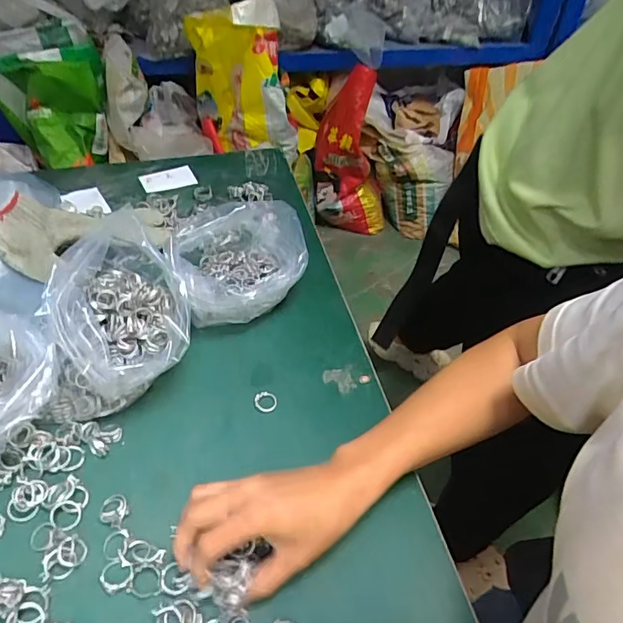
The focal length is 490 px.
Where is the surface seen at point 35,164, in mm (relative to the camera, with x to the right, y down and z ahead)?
(-869, -461, 1536)

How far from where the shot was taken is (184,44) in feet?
5.24

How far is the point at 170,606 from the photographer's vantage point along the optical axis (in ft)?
1.10

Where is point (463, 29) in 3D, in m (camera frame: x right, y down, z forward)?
(0.550, -1.019, 1.765)

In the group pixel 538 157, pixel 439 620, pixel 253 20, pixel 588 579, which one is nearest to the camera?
pixel 588 579

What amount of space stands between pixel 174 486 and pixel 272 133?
134.6 centimetres

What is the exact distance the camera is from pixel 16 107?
1394 mm

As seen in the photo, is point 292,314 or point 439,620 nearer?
point 439,620

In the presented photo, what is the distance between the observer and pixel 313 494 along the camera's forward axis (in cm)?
33.5

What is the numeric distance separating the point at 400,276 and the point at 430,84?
0.91 m

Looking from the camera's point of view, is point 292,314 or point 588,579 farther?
point 292,314

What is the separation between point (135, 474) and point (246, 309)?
19.0 cm

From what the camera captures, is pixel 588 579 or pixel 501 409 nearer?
pixel 588 579

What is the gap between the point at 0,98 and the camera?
1372 millimetres

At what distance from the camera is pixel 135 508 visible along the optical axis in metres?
0.39

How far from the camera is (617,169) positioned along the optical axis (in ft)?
1.39

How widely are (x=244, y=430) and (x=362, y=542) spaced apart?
5.41 inches

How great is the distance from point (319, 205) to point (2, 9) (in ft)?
3.70

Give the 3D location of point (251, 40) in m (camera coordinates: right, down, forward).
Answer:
(-0.174, -0.786, 1.417)

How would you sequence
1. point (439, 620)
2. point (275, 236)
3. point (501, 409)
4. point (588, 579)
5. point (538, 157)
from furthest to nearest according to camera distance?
point (275, 236) → point (538, 157) → point (501, 409) → point (439, 620) → point (588, 579)

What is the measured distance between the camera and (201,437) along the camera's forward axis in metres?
0.43

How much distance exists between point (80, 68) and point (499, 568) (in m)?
1.62

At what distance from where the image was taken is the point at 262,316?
531mm
